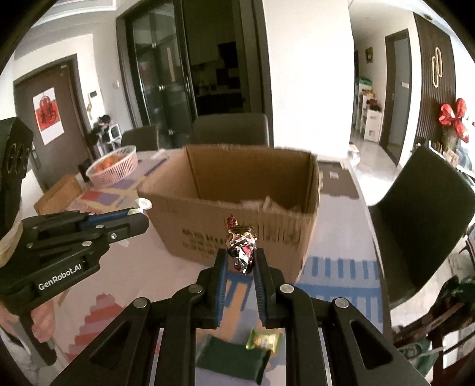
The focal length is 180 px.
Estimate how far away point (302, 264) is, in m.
0.205
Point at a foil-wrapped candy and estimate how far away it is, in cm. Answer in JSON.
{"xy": [241, 236], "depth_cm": 11.8}
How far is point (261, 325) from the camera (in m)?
0.210
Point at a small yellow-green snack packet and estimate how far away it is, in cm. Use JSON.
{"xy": [266, 341], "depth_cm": 18.2}
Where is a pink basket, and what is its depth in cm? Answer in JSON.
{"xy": [121, 169], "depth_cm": 58.9}
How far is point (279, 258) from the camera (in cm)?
20.9
